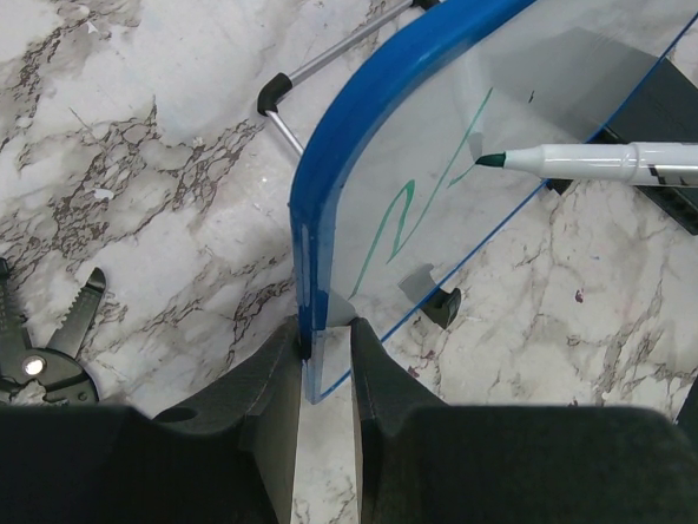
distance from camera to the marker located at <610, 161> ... 10.9 centimetres
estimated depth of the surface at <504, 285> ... 31.7 centimetres
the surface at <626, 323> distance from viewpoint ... 36.0 centimetres
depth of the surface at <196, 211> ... 24.2 centimetres
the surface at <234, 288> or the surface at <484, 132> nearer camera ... the surface at <484, 132>
